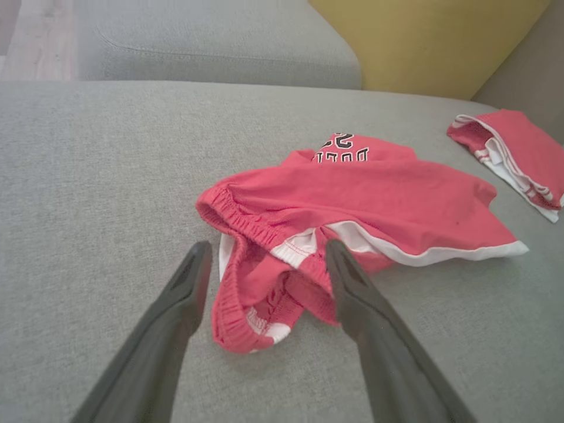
Q: How far off is the garment at x=267, y=294 from whoever took this picture in mm?
A: 173 mm
Q: Depth to the point at x=339, y=73, please. I need it in mm.
A: 627 mm
Q: How far into the scene is the point at x=489, y=216, counting from the camera in mm?
A: 270 mm
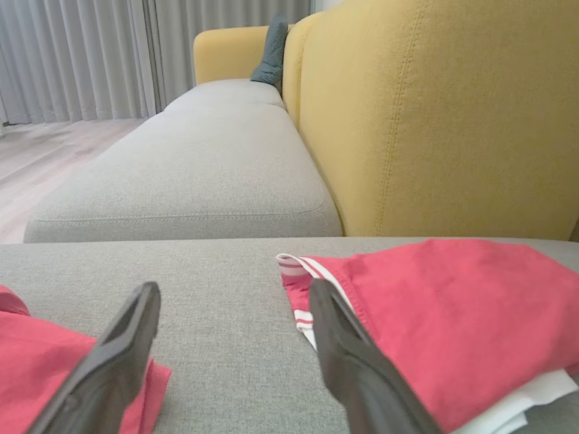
Q: How far off is the point at x=164, y=40 from whoever took this picture in mm?
A: 3410 mm
Q: Depth to the point at x=137, y=26, please. I need it in mm.
A: 3307 mm
Q: How far into the scene is the point at x=298, y=57, counting from the camera in mm?
A: 1628 mm
